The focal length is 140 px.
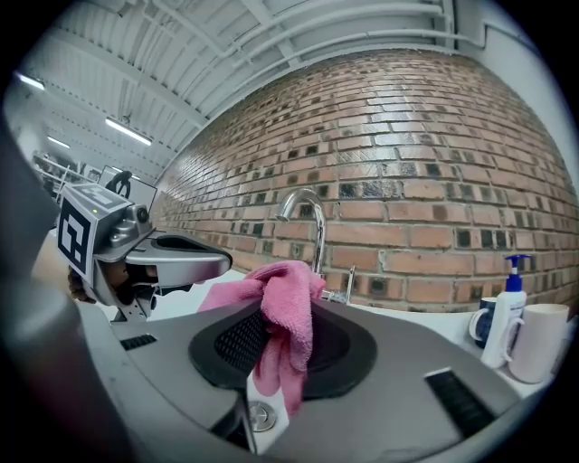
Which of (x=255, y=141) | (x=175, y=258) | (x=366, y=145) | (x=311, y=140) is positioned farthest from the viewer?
(x=255, y=141)

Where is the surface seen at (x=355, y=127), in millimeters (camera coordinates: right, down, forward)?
(247, -362, 385)

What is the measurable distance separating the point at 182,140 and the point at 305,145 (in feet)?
11.223

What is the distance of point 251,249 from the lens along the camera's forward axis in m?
0.483

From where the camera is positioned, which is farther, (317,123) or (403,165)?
(317,123)

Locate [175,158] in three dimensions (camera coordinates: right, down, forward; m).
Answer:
(-2.260, -1.451, 2.160)

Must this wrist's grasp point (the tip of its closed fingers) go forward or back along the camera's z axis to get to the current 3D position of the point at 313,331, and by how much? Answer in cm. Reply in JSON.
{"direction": "back", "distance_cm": 2.0}

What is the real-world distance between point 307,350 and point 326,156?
489 millimetres

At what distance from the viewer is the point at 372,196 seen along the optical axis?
32.0 centimetres

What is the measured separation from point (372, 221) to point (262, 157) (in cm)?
52.8

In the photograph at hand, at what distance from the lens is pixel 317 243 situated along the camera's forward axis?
287mm

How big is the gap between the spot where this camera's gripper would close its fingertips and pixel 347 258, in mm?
266

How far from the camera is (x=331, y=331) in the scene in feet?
0.227

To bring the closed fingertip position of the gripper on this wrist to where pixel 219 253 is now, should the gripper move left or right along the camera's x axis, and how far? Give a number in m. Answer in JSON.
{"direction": "left", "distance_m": 0.066}

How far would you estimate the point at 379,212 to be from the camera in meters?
0.303

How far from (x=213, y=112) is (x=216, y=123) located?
2.856ft

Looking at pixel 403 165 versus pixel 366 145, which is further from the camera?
pixel 366 145

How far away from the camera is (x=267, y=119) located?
26.60 inches

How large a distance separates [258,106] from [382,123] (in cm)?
91.7

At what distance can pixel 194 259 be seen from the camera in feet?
0.377

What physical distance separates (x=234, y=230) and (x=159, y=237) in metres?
0.428

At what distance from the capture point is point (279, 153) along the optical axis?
53.9 cm

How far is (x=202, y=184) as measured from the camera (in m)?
0.880

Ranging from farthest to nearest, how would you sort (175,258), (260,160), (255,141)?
(255,141), (260,160), (175,258)

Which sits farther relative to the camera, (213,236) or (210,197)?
(210,197)

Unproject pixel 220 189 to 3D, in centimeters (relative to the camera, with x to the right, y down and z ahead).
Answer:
(-37.0, -22.4, 70.7)

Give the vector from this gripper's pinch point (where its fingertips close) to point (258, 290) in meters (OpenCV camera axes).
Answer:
(-0.016, -0.003, -0.002)
